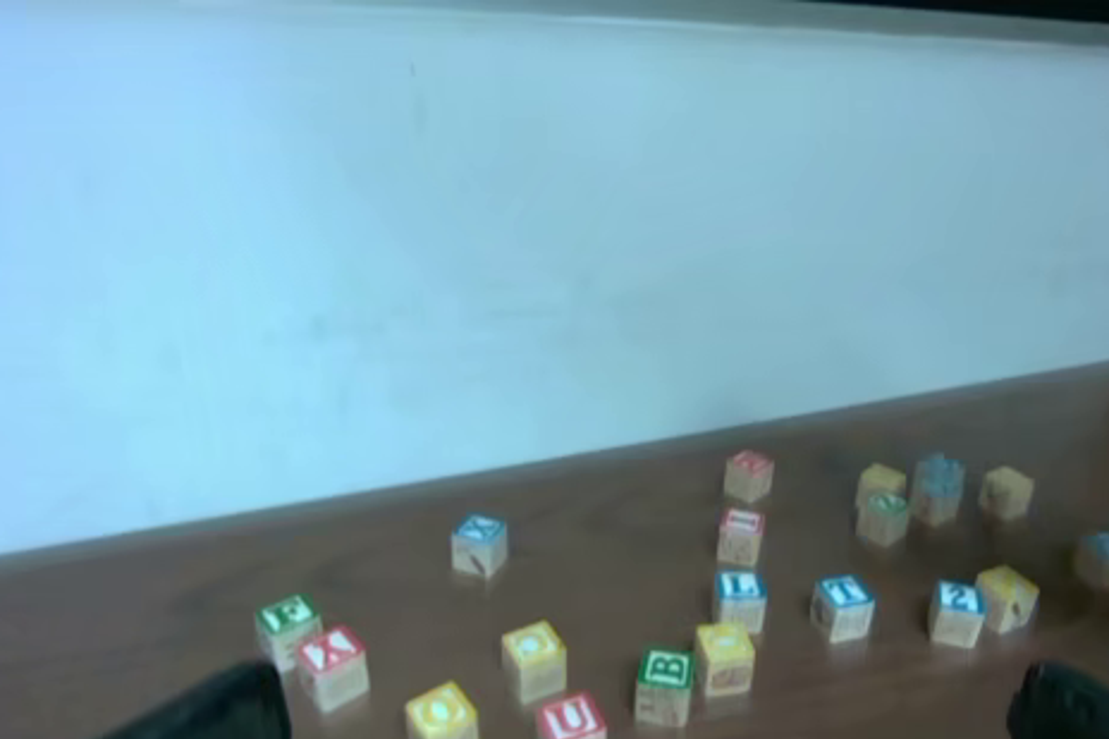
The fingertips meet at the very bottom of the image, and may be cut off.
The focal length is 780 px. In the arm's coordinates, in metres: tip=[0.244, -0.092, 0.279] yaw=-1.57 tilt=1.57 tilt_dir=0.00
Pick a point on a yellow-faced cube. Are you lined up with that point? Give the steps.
Yellow-faced cube: pixel (534, 658)
Going straight down, the gripper lands: below the image
Gap right in the image ≈ -0.047 m
Gap up in the image ≈ 0.274 m
Image right, in the arm's axes = (cos(yaw), sin(yaw)) = (cos(-1.57), sin(-1.57)) = (0.001, -1.000)
Image up, in the arm's axes = (-sin(yaw), cos(yaw)) = (1.000, 0.001)
Move = gap right * image right + gap up * image up = -0.047 * (0.001, -1.000) + 0.274 * (1.000, 0.001) = (0.274, 0.047) m
Goal = tip + move = (0.244, -0.092) + (0.274, 0.047) = (0.518, -0.045) m
Distance to move = sqrt(0.274^2 + 0.047^2) = 0.278 m
Lined up (within 0.02 m)? 0.278 >= 0.02, so no
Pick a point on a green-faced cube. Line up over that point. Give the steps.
Green-faced cube: pixel (285, 620)
Going straight down, the gripper lands: below the image
Gap right in the image ≈ -0.198 m
Gap up in the image ≈ 0.293 m
Image right, in the arm's axes = (cos(yaw), sin(yaw)) = (cos(-1.57), sin(-1.57)) = (0.001, -1.000)
Image up, in the arm's axes = (-sin(yaw), cos(yaw)) = (1.000, 0.001)
Move = gap right * image right + gap up * image up = -0.198 * (0.001, -1.000) + 0.293 * (1.000, 0.001) = (0.293, 0.198) m
Goal = tip + move = (0.244, -0.092) + (0.293, 0.198) = (0.537, 0.106) m
Distance to move = sqrt(0.293^2 + 0.198^2) = 0.354 m
Already lined up (within 0.02 m)? 0.354 >= 0.02, so no
